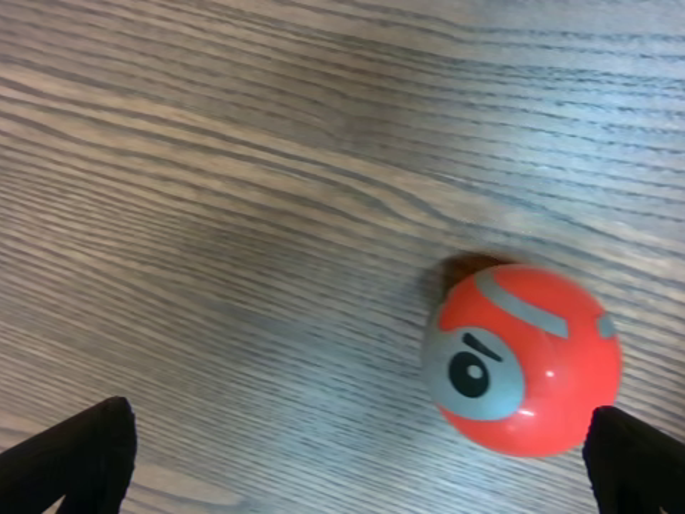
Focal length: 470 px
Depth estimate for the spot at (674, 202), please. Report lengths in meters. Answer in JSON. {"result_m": 0.151}
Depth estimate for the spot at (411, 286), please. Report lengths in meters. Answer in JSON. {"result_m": 0.176}
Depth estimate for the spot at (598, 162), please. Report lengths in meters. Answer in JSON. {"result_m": 0.154}
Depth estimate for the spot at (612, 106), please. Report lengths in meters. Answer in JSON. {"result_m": 0.149}
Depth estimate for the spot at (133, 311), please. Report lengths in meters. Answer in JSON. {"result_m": 0.204}
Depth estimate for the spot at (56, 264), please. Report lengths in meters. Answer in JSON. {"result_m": 0.206}
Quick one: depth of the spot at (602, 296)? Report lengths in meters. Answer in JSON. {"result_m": 0.163}
